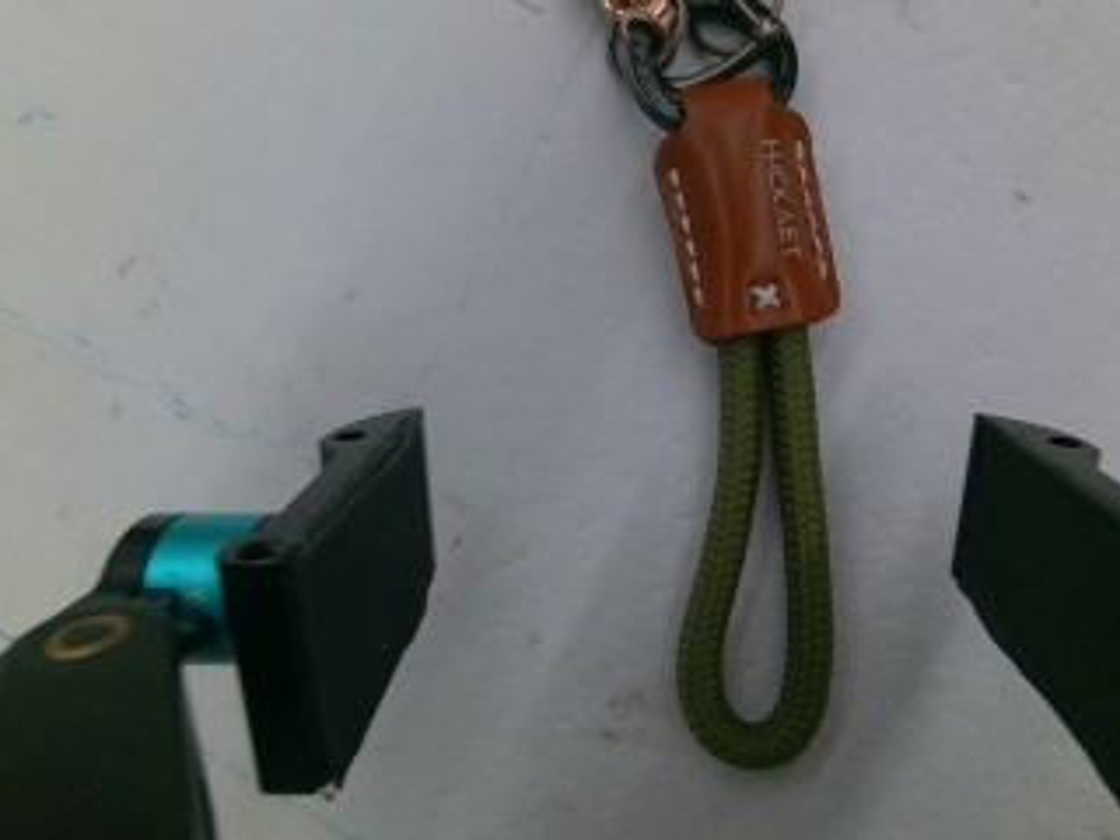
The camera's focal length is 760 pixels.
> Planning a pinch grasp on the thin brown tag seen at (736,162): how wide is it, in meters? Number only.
0.022
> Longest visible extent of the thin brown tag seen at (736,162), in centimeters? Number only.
3.7
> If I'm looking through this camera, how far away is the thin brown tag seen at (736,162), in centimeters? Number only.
11.2
